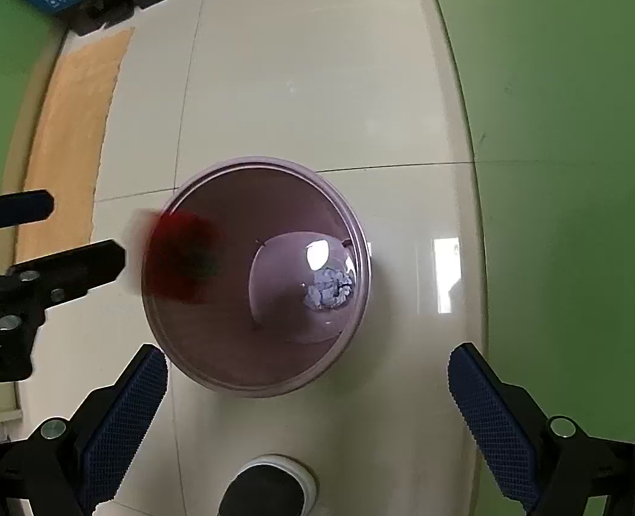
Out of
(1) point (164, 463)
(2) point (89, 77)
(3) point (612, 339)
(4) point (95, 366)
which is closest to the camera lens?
(3) point (612, 339)

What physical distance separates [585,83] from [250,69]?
55.1 cm

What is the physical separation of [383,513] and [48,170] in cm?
92.6

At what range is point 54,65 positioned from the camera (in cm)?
71.5

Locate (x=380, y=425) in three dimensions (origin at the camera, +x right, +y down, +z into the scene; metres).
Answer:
(0.085, 0.225, 0.458)

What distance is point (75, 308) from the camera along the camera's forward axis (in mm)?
585

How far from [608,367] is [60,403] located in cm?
83.4

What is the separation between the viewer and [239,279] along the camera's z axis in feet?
1.57

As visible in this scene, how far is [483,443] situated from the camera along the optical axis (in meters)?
0.08

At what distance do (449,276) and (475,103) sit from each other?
0.735ft

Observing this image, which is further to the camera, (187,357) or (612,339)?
(187,357)

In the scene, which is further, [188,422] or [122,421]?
[188,422]

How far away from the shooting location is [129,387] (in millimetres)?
81

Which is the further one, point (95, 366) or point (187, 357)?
point (95, 366)

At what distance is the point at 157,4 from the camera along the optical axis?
25.95 inches

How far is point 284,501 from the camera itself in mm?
429

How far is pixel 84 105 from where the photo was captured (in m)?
0.65

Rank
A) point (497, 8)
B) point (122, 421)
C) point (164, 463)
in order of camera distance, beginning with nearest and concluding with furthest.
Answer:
1. point (122, 421)
2. point (497, 8)
3. point (164, 463)

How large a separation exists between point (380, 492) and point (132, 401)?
0.49m

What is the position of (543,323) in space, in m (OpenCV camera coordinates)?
(0.175, 0.052, 0.246)

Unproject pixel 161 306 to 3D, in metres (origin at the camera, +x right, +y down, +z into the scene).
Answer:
(-0.147, 0.046, 0.324)

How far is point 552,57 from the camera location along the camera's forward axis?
172mm

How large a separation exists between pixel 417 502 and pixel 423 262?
0.34 metres
